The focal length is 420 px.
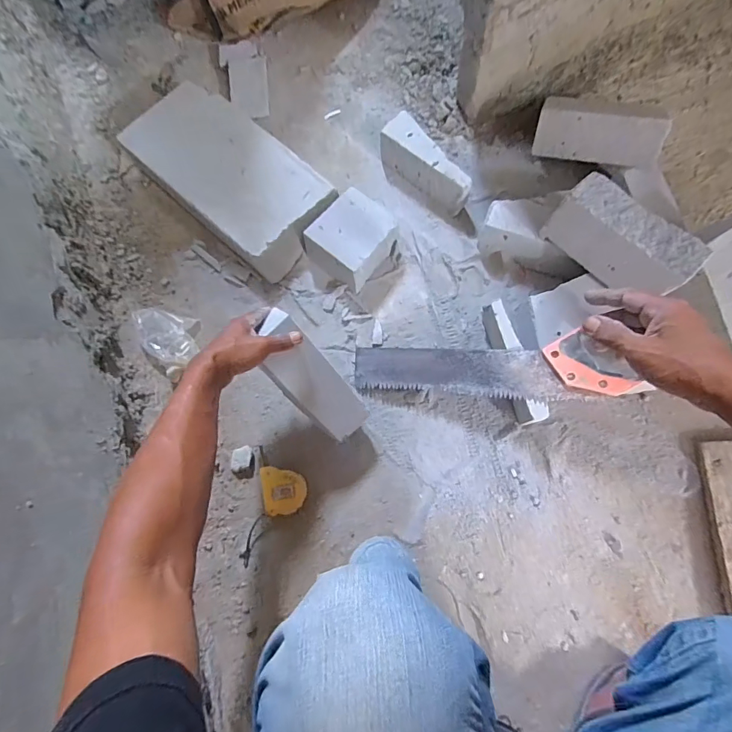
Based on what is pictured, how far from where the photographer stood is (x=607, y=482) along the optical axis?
2.154ft

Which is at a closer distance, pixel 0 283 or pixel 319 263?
pixel 0 283

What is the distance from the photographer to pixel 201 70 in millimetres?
912

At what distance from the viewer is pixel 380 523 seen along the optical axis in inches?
25.55

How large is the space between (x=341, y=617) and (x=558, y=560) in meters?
0.53

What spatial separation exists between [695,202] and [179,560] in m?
1.01

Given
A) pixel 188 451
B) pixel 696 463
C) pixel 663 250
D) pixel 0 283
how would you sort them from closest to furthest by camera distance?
pixel 188 451 < pixel 0 283 < pixel 663 250 < pixel 696 463

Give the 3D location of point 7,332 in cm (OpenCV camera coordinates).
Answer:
(-37.7, -3.5, 43.9)

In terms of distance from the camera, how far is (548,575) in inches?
24.56

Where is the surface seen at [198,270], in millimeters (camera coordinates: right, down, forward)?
(-314, -179, 784)

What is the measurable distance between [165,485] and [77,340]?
325mm

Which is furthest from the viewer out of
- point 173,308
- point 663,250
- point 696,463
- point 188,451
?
point 173,308

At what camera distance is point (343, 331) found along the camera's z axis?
2.440 ft

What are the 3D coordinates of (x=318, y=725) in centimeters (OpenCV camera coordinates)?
(-2.3, 17.3, 20.1)

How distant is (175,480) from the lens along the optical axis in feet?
1.16

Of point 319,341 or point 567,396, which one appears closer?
point 567,396

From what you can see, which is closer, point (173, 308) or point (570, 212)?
point (570, 212)

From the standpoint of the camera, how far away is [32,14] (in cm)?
88.1

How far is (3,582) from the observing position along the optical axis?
335mm

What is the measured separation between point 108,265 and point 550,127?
32.30 inches

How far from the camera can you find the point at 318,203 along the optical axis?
2.430 ft

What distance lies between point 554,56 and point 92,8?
105.5 cm

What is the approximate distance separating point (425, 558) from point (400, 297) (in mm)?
436
